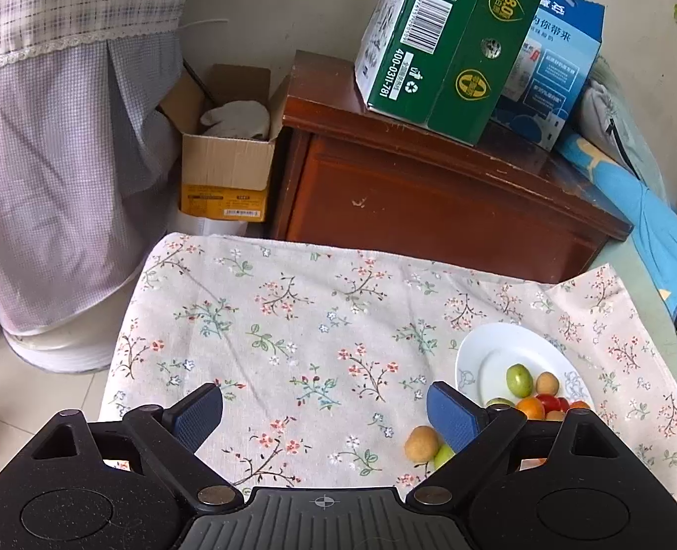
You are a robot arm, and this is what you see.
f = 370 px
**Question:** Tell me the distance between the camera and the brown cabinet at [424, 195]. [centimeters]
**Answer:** 38.4 cm

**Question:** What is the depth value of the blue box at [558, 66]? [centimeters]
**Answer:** 45.6 cm

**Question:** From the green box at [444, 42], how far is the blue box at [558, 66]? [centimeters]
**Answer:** 35.6 cm

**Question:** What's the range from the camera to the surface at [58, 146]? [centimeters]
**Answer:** 32.0 cm

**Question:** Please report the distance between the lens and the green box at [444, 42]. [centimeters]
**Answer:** 26.7 cm

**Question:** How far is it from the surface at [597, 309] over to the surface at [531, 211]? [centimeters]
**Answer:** 20.2 cm

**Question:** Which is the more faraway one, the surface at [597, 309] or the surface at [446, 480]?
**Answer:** the surface at [597, 309]

